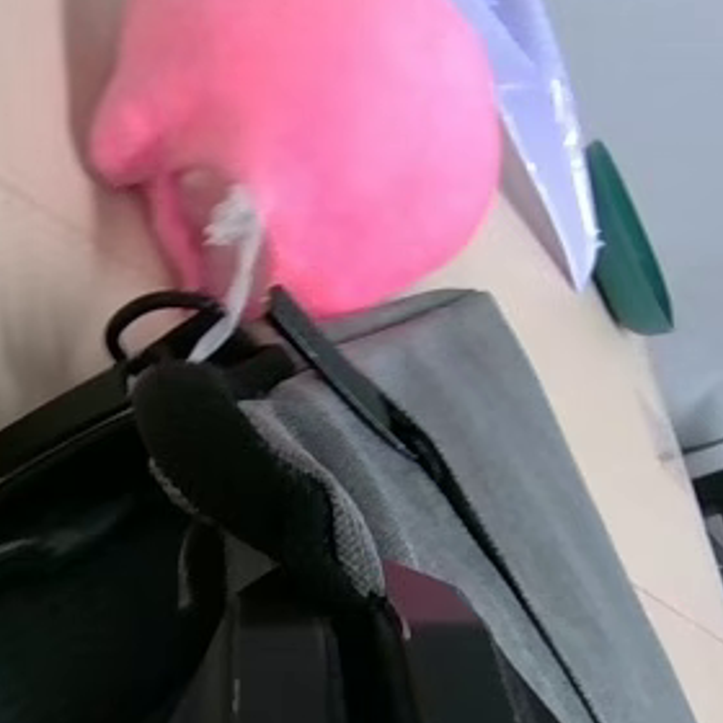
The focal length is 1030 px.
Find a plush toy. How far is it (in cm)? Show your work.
Position in the image: (300, 99)
Edge pixels: (120, 53), (500, 154)
Apparent size = sqrt((500 - 120)^2 + (154 - 53)^2) = 393 px
Physical size ≈ 7.9 cm
Depth = focal length * physical size / apparent size = 1030 * 7.9 / 393 = 20.7 cm
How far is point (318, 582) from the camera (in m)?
0.08
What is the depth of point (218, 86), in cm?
19.1
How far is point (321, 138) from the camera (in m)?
0.19
